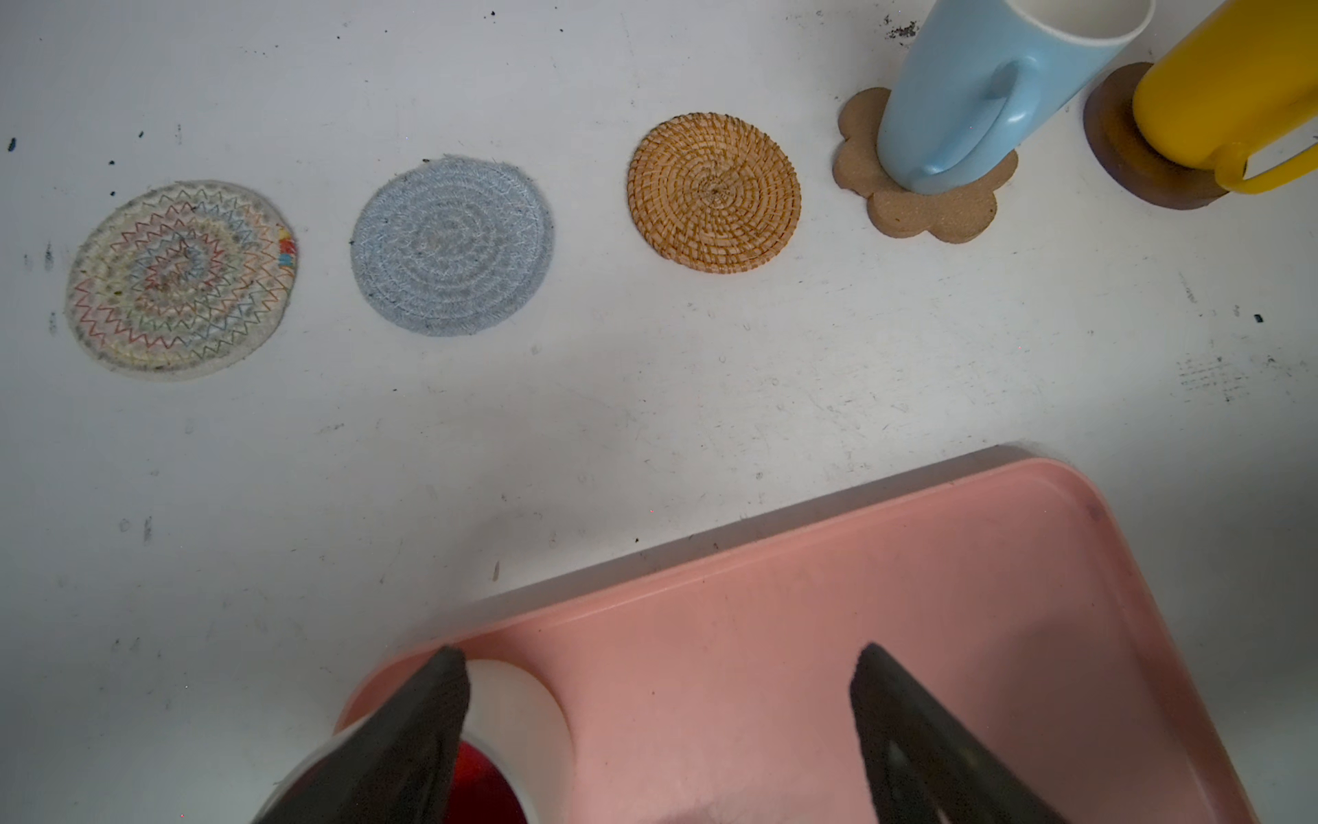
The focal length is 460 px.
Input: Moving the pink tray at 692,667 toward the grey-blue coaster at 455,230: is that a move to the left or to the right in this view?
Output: Left.
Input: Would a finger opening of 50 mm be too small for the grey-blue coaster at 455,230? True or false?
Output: True.
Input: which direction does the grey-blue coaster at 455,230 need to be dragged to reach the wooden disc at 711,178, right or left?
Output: Right.
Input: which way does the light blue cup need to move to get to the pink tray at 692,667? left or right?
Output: Left.
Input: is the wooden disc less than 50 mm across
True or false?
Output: False.
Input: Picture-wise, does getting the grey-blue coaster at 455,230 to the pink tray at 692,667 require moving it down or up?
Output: Down.
